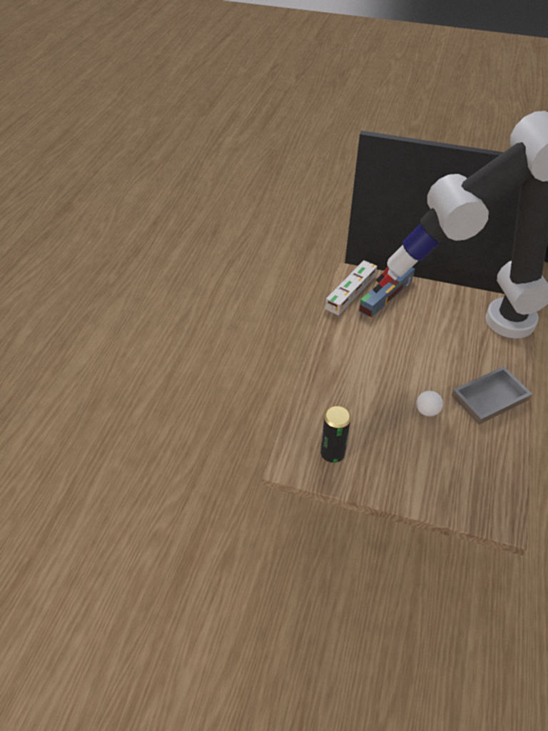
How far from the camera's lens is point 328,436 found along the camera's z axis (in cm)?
124.9

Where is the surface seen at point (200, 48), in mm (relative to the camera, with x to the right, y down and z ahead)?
(-549, -2374, 4690)

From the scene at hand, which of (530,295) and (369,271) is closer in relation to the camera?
(530,295)

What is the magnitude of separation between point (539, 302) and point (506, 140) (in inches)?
107.90

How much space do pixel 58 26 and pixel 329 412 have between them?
16.402 feet

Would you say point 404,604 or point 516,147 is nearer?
point 516,147

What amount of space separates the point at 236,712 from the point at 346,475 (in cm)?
88.8

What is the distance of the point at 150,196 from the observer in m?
3.392

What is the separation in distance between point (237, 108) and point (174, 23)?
5.003 feet

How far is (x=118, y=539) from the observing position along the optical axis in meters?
2.068

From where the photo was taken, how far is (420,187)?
1.700 meters

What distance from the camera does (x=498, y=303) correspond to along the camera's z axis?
1.595 metres

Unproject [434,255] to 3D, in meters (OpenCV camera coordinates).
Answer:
(0.475, -0.323, 1.845)

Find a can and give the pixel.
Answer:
(335,434)

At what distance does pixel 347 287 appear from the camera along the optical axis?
1.629 metres

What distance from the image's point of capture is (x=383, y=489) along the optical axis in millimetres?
1274

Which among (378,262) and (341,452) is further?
(378,262)

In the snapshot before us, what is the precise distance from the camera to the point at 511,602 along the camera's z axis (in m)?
1.937
